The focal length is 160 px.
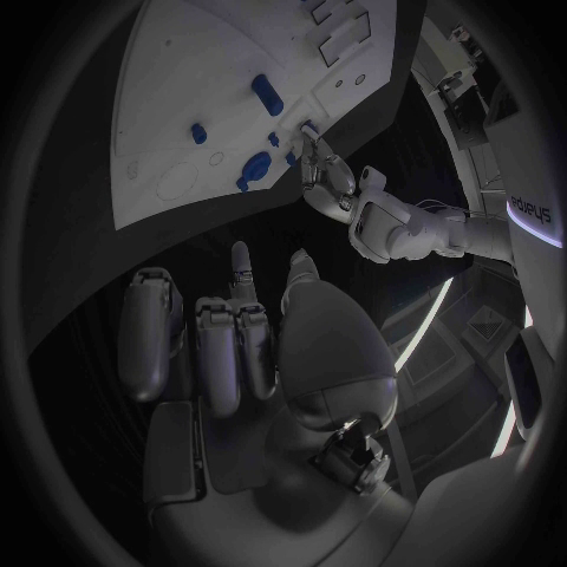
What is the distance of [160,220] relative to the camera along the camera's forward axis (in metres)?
0.21

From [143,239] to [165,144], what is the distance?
7.09 inches

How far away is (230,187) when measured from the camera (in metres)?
0.29

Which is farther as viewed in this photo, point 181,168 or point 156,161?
point 181,168

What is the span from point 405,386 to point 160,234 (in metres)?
2.53

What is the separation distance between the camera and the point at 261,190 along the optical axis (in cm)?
42.3

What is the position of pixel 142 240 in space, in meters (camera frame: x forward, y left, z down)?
(0.215, 0.245, -0.062)

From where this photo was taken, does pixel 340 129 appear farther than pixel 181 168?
Yes

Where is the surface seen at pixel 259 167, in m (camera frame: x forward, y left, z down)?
(0.262, 0.038, -0.173)

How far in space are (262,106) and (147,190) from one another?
0.534 ft

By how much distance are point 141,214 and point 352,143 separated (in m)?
0.65

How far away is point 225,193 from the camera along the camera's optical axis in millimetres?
295

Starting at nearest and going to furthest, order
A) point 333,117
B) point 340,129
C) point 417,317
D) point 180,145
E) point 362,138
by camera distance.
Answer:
point 180,145
point 333,117
point 340,129
point 362,138
point 417,317

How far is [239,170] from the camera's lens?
10.16 inches

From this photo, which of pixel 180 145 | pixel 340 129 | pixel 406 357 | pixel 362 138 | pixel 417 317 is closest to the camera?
pixel 180 145

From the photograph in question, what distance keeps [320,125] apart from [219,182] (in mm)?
223

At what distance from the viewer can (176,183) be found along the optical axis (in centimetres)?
17.5

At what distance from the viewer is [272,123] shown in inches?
7.64

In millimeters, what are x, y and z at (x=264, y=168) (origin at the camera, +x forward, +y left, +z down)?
(272, 30, -176)

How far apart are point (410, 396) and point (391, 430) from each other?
2.780 ft

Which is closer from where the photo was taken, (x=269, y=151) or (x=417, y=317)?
(x=269, y=151)

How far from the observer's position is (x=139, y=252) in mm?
235

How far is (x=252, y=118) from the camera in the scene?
0.15 m
